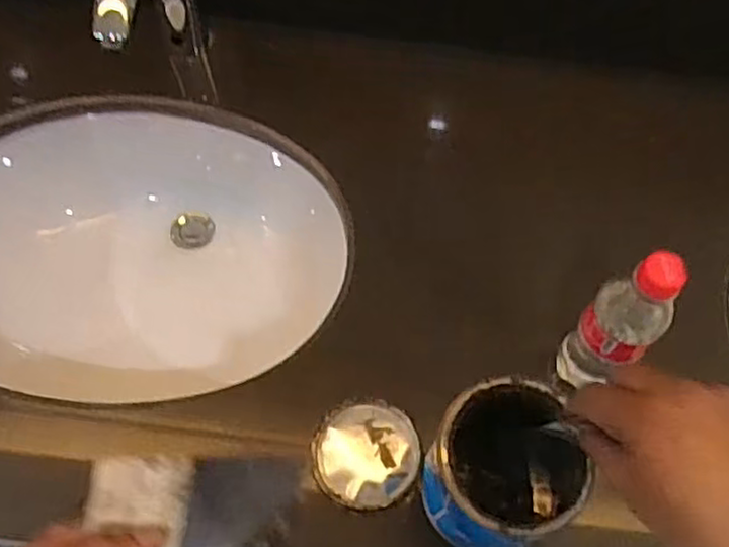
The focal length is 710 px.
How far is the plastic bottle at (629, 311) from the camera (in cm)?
54.5
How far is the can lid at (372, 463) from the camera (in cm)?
59.2
